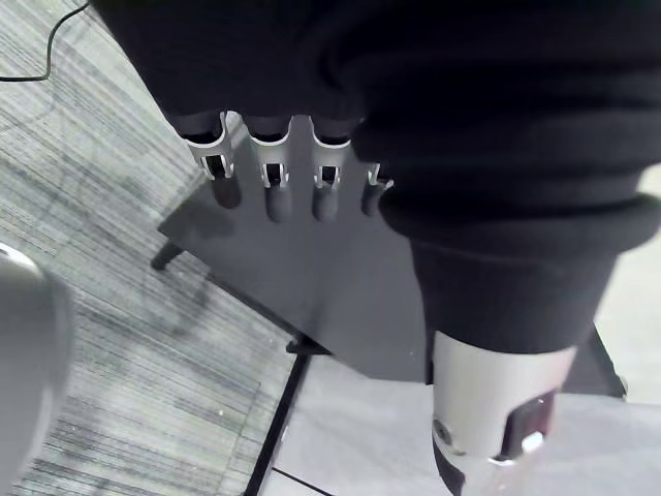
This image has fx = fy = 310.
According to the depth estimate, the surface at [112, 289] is 0.584 m from the camera.
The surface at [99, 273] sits 0.574 m from the camera.
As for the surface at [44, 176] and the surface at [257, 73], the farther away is the surface at [44, 176].
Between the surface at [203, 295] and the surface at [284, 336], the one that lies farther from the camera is the surface at [284, 336].
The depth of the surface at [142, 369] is 0.605 m.
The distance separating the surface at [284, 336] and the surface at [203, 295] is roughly 0.243 m.
